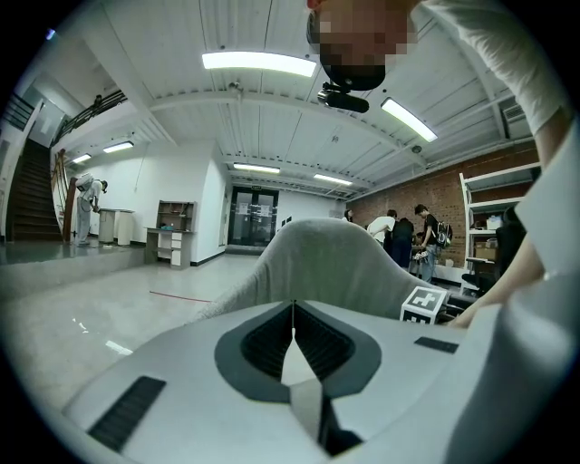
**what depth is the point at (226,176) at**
3.96 m, roughly.

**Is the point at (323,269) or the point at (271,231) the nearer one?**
The point at (323,269), it seems.

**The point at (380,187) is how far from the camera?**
About 3.92 m from the camera.

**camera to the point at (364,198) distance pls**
Approximately 4.69 m.

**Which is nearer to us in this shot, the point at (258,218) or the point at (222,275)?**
That's the point at (222,275).

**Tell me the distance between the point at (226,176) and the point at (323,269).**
roughly 4.64 m

